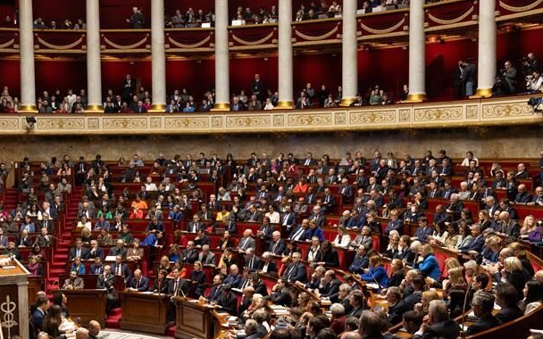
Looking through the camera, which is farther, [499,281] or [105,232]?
[105,232]

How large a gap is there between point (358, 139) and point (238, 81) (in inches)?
296

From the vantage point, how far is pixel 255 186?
68.0 feet

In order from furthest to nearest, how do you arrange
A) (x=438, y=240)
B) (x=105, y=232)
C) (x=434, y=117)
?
(x=434, y=117)
(x=105, y=232)
(x=438, y=240)

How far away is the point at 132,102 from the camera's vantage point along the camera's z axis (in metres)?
26.5

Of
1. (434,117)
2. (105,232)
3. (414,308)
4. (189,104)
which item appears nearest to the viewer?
(414,308)

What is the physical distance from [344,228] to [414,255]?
3.18 meters

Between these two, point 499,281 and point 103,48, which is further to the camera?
point 103,48

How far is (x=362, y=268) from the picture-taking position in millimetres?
13083

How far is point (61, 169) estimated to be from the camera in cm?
2257

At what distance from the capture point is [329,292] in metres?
11.8

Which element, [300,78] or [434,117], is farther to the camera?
[300,78]

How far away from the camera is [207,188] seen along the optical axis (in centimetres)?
2194

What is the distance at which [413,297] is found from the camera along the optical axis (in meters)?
8.63

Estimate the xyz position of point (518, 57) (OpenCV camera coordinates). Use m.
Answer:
(8.14, -3.70, 23.54)

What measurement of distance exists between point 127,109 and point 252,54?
18.7ft

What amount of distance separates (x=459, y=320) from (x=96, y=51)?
850 inches

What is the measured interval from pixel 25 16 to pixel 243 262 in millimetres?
15218

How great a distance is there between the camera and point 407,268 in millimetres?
11679

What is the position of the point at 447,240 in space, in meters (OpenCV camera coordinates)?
(3.26, 1.31, 13.14)

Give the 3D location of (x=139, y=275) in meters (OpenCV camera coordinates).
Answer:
(-2.91, 2.34, 15.36)

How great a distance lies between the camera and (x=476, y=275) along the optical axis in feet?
28.2

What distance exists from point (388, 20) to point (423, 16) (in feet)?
4.18
